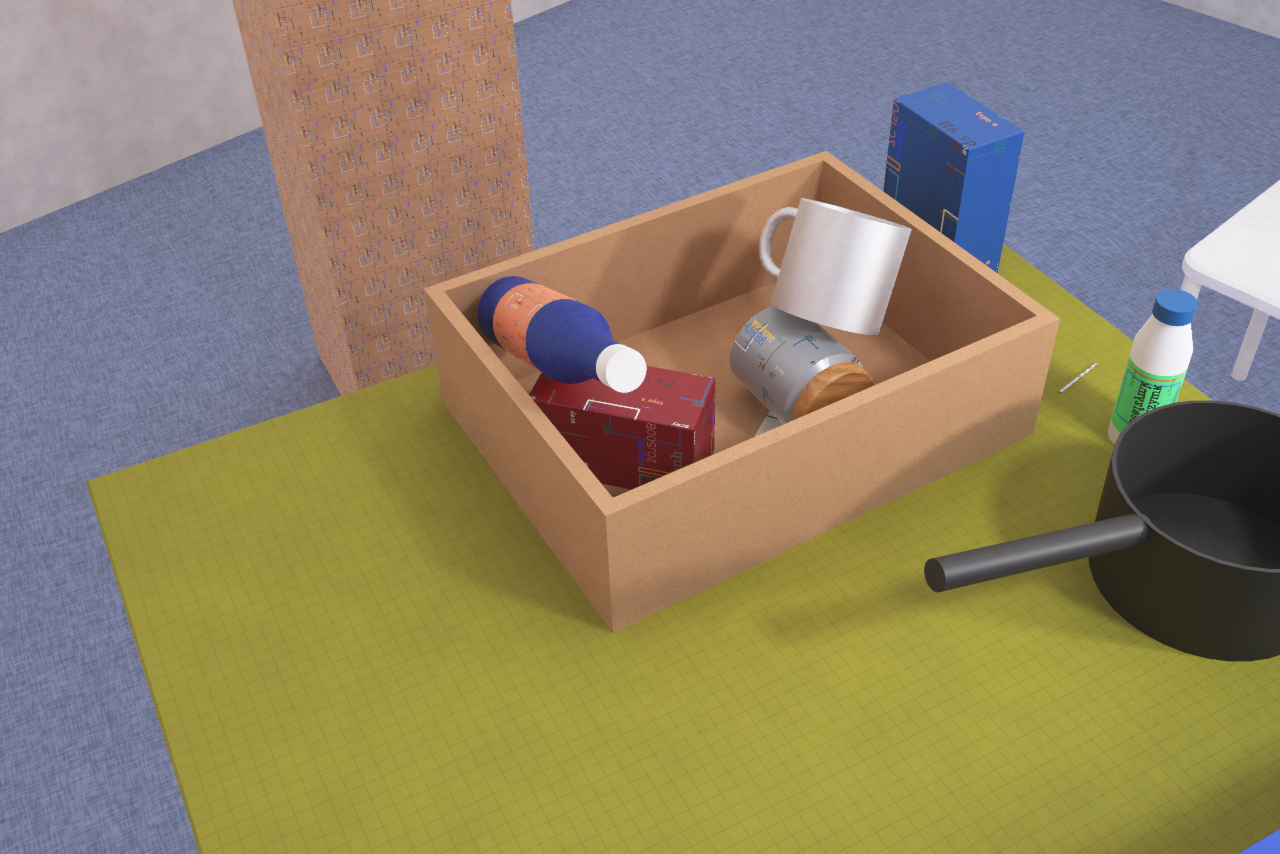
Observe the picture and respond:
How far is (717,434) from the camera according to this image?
109.0 cm

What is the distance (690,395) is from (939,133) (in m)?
0.346

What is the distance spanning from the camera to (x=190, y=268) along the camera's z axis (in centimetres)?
293.4

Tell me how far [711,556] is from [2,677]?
62.85 inches

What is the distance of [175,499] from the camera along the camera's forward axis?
1053mm

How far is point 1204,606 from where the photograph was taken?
0.879 meters

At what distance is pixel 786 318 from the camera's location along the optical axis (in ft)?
3.523

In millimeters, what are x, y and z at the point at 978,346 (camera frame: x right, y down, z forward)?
(254, -60, 982)

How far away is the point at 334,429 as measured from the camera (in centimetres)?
111.2

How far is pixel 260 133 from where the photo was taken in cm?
338.1

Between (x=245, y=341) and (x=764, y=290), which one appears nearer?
(x=764, y=290)

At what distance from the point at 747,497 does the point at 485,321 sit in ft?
0.895

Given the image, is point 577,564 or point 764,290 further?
point 764,290

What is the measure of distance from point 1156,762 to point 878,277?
404 mm

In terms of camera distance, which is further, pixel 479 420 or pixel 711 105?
pixel 711 105

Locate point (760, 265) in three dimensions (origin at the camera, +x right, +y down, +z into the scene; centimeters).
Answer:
(11.3, -15.1, 122.5)

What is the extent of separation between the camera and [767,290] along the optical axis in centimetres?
123.9
